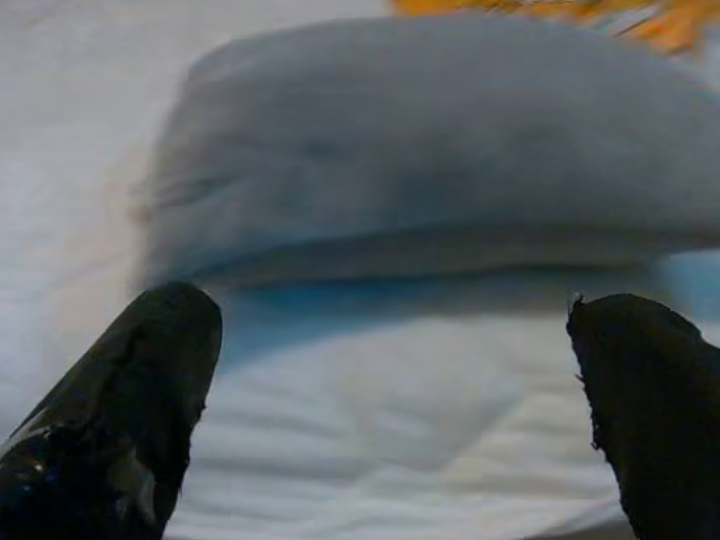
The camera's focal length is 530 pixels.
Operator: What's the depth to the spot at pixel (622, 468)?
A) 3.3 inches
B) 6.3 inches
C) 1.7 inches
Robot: A
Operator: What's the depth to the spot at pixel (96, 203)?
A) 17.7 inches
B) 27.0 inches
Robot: A
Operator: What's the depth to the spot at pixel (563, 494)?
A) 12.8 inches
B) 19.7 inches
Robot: A
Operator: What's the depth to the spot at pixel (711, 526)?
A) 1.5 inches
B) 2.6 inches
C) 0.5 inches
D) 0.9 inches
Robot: B
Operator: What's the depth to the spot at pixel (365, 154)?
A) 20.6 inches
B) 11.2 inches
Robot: B
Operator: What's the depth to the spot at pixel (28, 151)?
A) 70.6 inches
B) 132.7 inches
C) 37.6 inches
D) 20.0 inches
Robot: D
